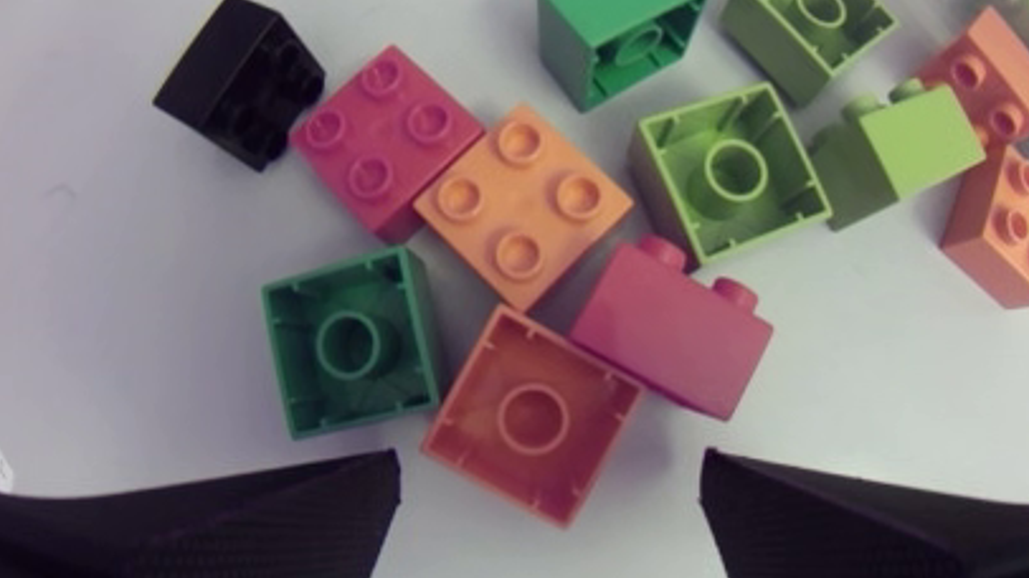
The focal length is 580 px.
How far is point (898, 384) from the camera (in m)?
0.13
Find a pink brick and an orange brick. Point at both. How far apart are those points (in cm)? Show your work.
Pink brick: at (672, 325), depth ≈ 9.7 cm
Orange brick: at (528, 417), depth ≈ 10.6 cm
Offset across the image ≈ 3.0 cm
Depth offset = 10.6 − 9.7 = 0.9 cm
Distance = √(offset across the image² + depth offset²) = √(3.0² + 0.9²) = 3.1 cm
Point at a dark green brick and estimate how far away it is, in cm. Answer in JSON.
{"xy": [351, 343], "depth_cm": 11.6}
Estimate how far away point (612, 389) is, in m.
0.11
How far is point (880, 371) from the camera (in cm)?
12.7
